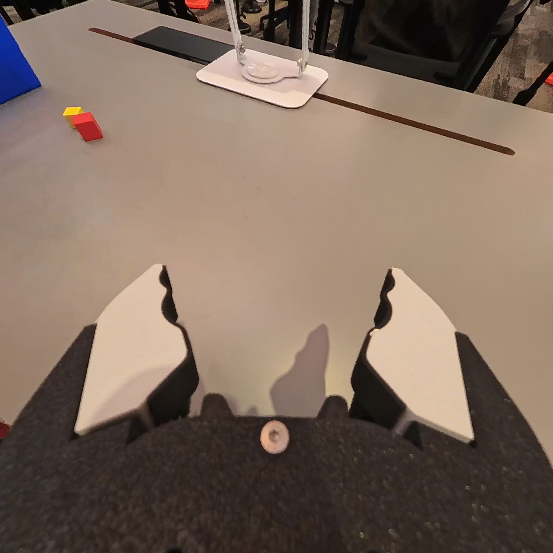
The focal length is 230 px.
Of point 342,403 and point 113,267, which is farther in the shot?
point 113,267

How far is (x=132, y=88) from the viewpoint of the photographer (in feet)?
1.39

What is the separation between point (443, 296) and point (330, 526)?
10.47 inches

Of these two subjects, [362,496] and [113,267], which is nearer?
[362,496]

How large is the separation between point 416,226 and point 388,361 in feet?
0.90

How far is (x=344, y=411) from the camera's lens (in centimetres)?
5.7

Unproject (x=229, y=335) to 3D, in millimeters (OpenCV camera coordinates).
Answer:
(-44, 56, 218)

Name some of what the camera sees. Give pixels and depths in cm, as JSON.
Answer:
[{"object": "white rounded-rectangle base plate", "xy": [263, 77], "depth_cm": 43.8}]

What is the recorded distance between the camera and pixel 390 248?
271mm

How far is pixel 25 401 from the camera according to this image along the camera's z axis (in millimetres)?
187

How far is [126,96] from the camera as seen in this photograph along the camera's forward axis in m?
0.41

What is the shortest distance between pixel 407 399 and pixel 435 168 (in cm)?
39.5

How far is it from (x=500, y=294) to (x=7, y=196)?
1.929ft

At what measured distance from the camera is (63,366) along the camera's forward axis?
66 millimetres

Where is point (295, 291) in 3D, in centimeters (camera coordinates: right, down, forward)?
(2.0, 1.5, 24.2)

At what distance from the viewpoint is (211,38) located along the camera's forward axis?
1.770ft

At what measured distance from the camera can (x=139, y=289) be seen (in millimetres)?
98

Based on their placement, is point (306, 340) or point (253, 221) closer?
point (306, 340)
